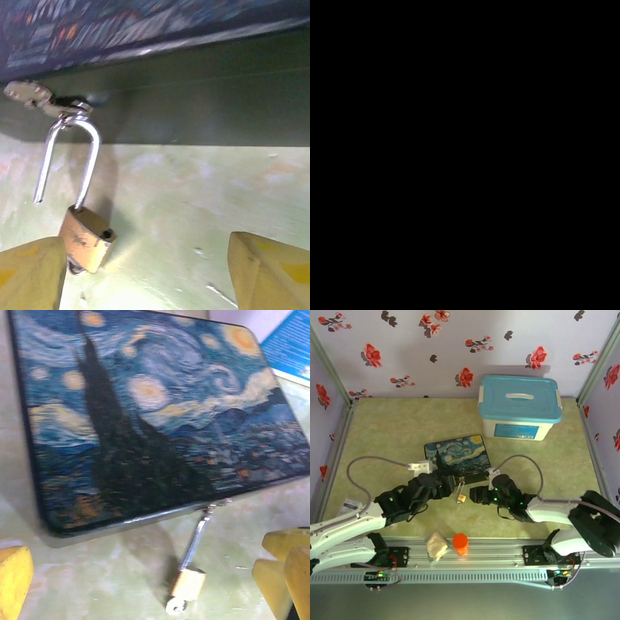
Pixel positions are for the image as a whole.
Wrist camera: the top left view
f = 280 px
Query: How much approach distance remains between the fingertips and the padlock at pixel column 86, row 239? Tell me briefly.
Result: Still 3.9 cm.
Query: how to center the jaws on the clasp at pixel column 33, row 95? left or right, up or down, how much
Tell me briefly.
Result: Just 4.4 cm to the left and 4.2 cm up.
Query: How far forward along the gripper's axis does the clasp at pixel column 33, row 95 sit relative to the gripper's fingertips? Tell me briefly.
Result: Close to 3.5 cm.
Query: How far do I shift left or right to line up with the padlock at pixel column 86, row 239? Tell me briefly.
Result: My estimate is 3.0 cm to the left.
